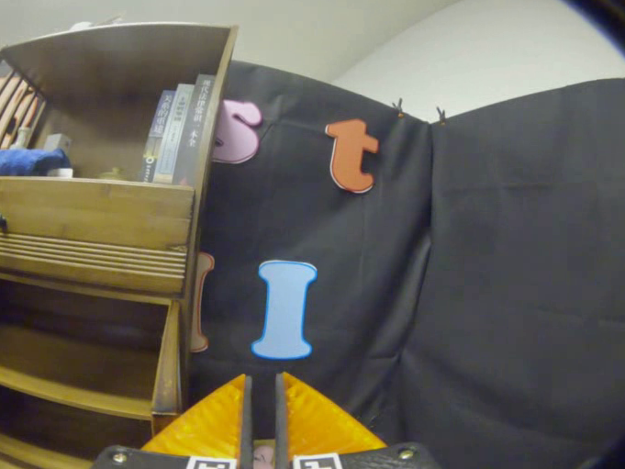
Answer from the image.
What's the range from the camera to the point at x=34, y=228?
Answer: 25 cm
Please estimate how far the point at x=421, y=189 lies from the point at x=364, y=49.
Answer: 183 cm
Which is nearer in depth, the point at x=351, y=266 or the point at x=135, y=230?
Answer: the point at x=135, y=230
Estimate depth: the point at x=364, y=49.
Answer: 198 cm
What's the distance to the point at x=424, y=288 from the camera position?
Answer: 94 cm
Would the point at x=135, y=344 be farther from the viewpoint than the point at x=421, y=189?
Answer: no
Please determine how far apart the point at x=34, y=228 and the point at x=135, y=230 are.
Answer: 15 cm
